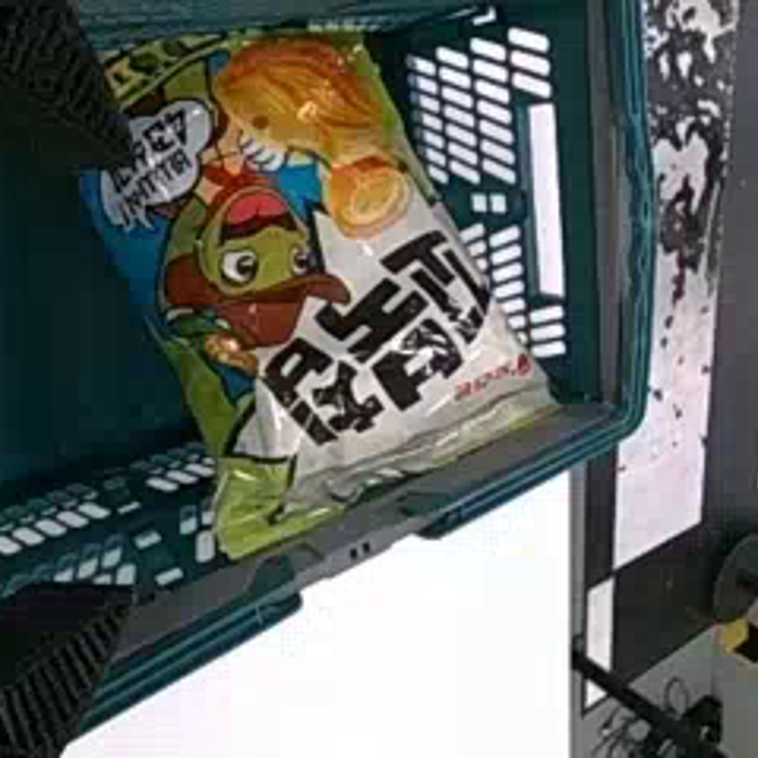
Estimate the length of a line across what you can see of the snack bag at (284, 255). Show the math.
True size ≈ 13.3 cm
Endpoints: (148, 320), (431, 187)
Size in pixels = √((431 - 148)² + (320 - 187)²) = 313 px
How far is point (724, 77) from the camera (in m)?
1.716
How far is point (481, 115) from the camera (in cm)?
33.0
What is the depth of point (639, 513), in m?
1.938
